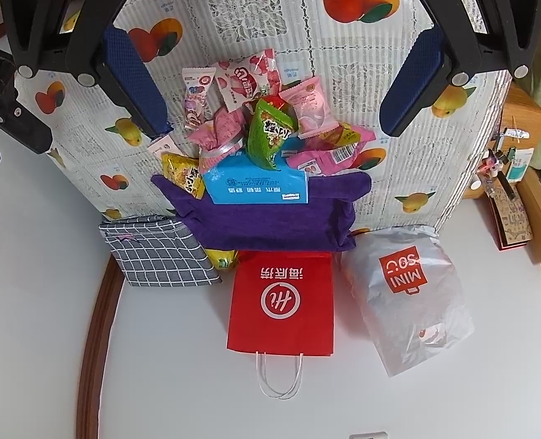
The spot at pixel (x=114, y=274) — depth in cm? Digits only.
74.3

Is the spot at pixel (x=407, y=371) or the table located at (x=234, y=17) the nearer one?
table located at (x=234, y=17)

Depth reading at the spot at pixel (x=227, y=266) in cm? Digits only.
65.3

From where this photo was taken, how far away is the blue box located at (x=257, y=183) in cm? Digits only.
36.1

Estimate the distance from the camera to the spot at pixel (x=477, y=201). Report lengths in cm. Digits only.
66.8

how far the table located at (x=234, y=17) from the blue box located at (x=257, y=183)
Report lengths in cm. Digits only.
22.5

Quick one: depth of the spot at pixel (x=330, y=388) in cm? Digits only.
48.9

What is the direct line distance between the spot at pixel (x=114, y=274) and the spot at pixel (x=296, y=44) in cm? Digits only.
85.5

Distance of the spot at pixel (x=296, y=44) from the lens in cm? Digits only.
23.6

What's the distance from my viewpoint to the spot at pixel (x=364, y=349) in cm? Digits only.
52.6

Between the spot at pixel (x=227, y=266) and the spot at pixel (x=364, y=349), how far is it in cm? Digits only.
40.6

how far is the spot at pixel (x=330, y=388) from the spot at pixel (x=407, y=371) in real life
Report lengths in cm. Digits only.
18.7

